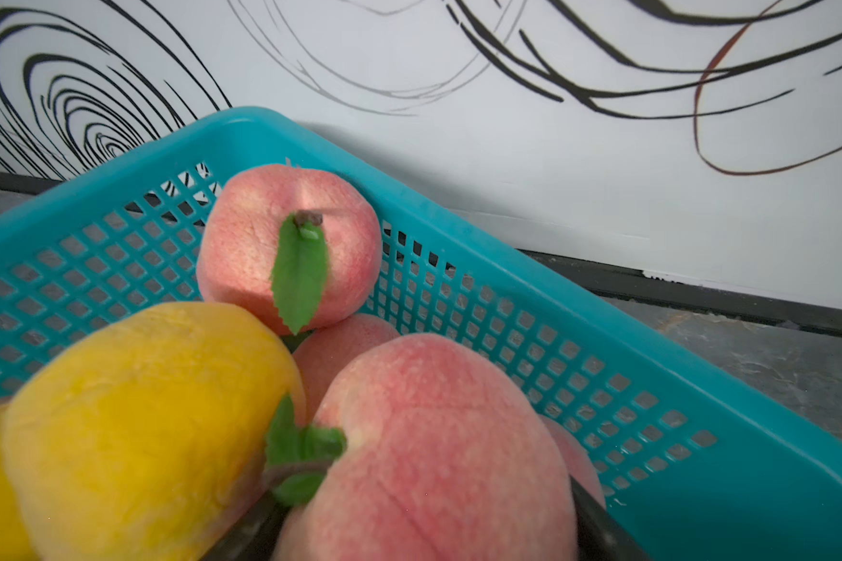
Question: If you ran np.flipud on the photo, which side would the turquoise basket near [727, 480] appear on, right or left?
A. left
B. right
Answer: B

Question: Taking x to grow rightward, would the offset dx = x_centre - x_object for the turquoise basket near [727, 480] be negative or positive?
A. negative
B. positive
Answer: A

